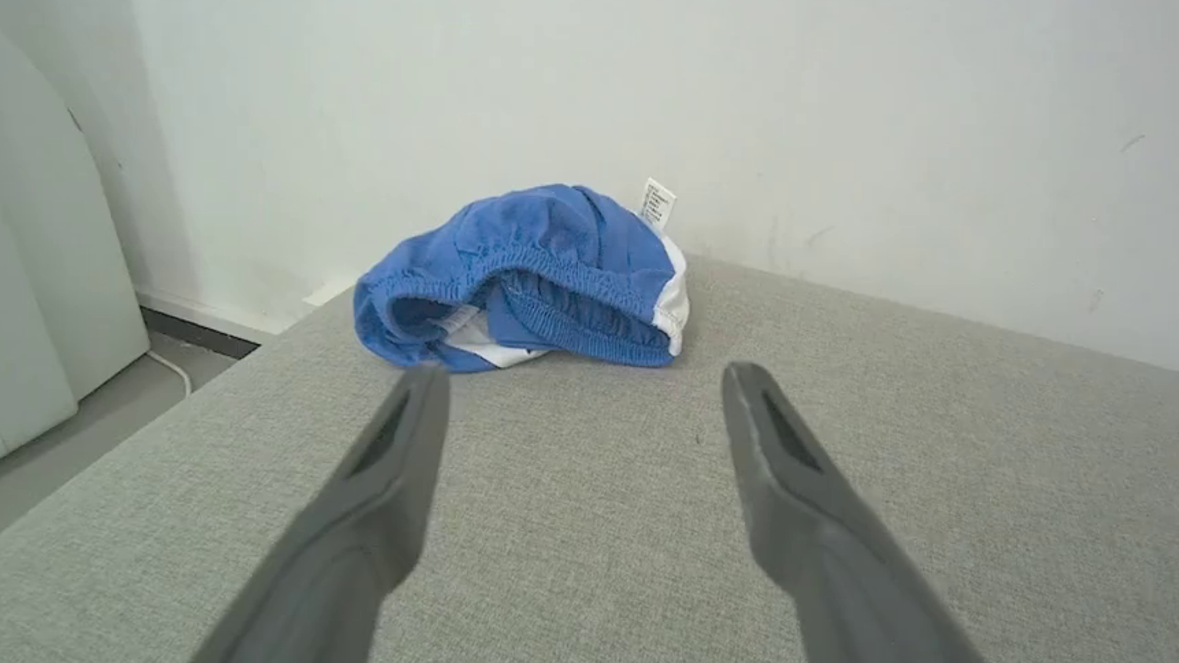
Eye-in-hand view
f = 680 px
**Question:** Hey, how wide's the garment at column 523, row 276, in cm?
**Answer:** approx. 9.1 centimeters

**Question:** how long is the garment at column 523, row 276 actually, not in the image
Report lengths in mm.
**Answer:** approx. 178 millimeters

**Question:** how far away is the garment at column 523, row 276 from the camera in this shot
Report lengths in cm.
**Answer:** approx. 34.7 centimeters

